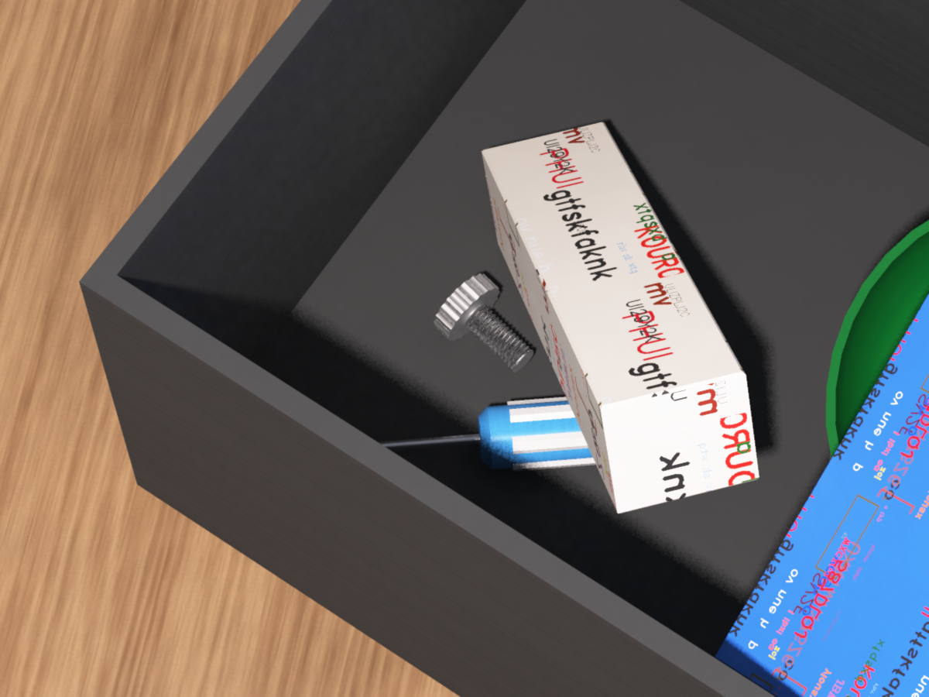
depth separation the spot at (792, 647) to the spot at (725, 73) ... 21.6 centimeters
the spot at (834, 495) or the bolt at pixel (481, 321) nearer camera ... the spot at (834, 495)
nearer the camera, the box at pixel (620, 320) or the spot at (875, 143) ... the box at pixel (620, 320)
